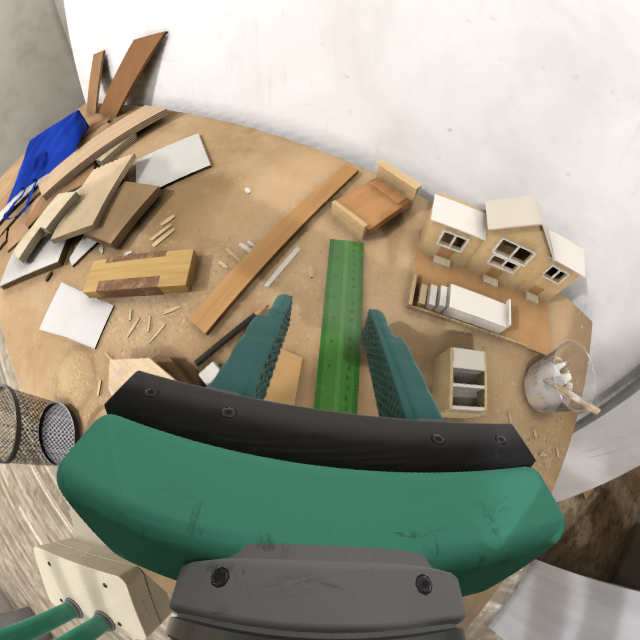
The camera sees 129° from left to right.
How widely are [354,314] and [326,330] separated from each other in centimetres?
3.4

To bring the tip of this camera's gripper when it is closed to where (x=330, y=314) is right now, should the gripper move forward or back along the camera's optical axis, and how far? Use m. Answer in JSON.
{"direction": "forward", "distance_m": 0.085}

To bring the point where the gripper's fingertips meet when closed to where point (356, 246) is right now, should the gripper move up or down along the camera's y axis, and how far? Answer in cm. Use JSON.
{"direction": "up", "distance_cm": 8.6}

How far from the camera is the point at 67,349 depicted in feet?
0.88

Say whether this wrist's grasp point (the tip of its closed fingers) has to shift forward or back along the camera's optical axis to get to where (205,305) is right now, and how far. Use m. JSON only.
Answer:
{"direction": "forward", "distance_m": 0.080}

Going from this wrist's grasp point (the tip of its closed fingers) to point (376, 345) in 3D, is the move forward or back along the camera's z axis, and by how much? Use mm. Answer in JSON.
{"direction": "back", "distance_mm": 48}

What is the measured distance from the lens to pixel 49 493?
2.436 feet

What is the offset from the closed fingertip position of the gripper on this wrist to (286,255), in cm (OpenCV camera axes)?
(-4.5, -7.3, 11.7)

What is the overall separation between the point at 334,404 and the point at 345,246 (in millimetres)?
182

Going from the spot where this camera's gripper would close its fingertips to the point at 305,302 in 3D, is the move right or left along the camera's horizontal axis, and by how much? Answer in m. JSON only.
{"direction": "left", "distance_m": 0.022}

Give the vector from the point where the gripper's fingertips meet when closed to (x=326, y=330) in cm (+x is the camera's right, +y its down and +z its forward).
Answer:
(0.0, 1.3, 7.8)

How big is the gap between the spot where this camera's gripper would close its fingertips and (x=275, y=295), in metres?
0.11

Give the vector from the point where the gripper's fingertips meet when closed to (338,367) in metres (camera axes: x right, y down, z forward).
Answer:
(0.012, 0.048, 0.063)

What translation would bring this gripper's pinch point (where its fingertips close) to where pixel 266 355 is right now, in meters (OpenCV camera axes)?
(-0.030, 0.018, -0.087)

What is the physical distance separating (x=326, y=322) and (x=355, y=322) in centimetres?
3.0

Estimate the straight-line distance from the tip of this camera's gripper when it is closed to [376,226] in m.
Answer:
0.17

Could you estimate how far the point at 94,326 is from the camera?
0.918 ft

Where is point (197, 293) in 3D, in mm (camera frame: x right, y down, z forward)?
(-140, -30, 303)

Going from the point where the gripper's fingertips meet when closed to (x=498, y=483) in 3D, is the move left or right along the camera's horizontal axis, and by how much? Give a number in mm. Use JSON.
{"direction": "right", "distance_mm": 40}

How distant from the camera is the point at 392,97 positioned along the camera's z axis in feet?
0.99
